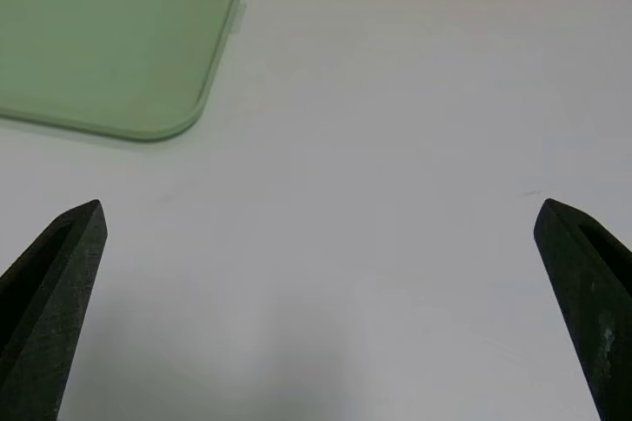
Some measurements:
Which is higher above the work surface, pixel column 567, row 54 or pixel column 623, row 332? pixel column 623, row 332
